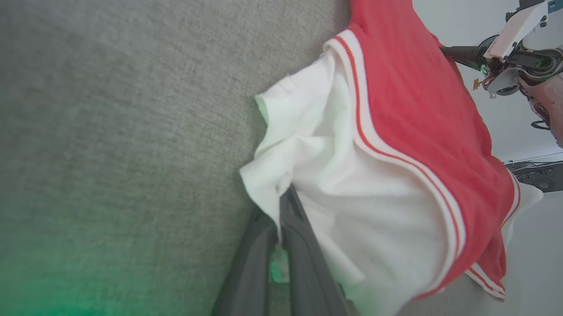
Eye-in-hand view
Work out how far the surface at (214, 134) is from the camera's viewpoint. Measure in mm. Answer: 74 mm
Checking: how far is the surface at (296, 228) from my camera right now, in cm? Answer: 6.9 cm
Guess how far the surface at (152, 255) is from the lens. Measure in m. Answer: 0.059 m
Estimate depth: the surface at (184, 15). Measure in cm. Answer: 7.3 cm
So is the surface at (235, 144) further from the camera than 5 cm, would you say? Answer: yes
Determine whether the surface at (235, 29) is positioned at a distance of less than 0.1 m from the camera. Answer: yes
